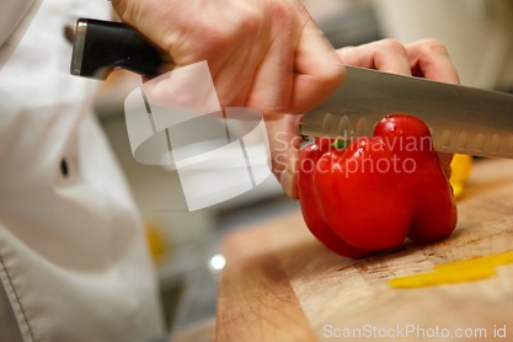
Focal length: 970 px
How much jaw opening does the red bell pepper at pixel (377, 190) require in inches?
3.5
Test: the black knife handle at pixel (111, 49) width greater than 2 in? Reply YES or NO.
NO.
